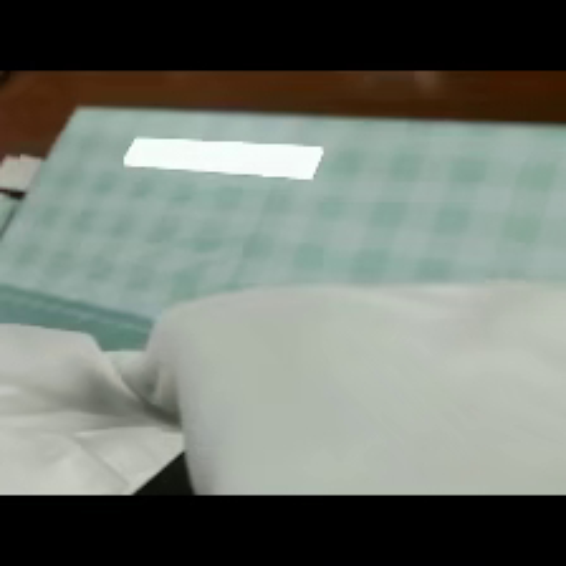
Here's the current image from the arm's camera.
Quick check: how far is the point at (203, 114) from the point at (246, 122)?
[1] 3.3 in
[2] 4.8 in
1
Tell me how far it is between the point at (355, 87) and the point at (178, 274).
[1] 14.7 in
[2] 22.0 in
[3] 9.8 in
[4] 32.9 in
1
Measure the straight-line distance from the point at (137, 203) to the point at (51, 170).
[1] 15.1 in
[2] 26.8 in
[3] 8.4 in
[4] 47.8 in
3
